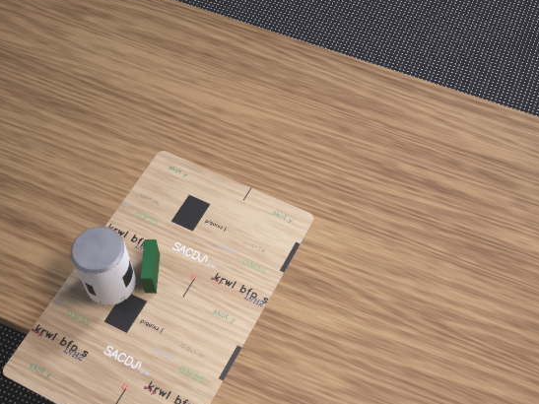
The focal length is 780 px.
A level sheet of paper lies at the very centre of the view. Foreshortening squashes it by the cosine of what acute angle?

32°

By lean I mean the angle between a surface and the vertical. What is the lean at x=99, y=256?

90°

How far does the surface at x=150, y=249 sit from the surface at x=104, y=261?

9 cm

